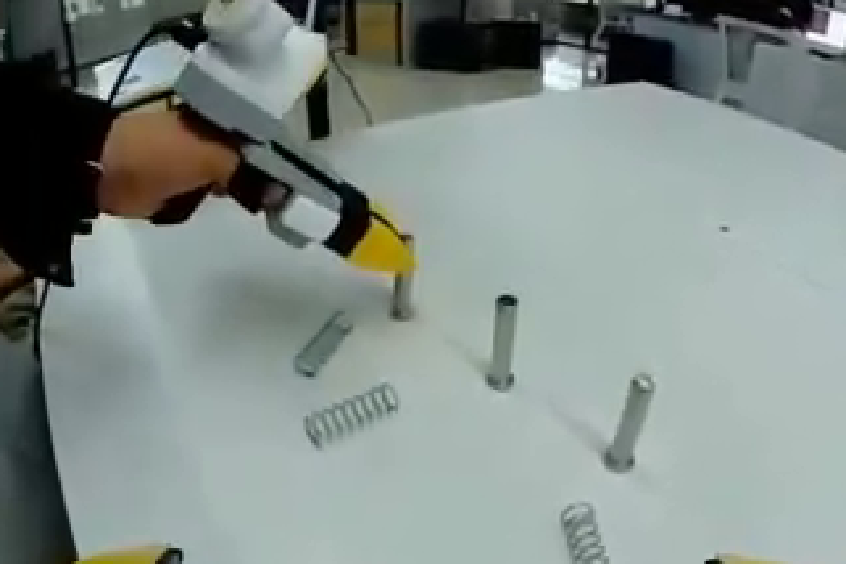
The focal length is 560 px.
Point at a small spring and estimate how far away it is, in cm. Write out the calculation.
Location: (346, 415)
Endpoints: (307, 434), (396, 394)
Apparent span = √((396 - 307)² + (434 - 394)²) = 98 px
Physical span ≈ 5.6 cm
Distance = focal length × physical span / apparent span = 560 × 5.6 / 98 = 32.0 cm
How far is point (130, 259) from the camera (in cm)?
46.5
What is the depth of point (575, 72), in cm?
480.2
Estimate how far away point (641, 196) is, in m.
0.563
